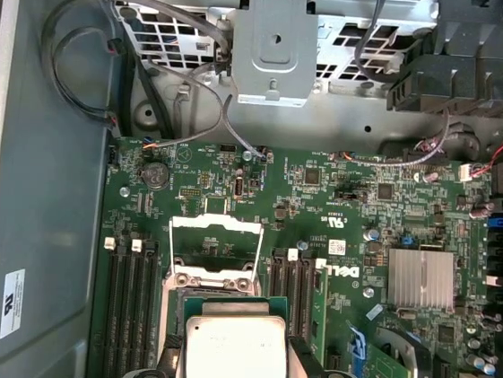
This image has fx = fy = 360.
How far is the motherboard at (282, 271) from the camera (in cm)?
28.0
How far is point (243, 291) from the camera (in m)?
0.268
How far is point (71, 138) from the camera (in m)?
0.220
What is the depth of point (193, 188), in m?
0.281
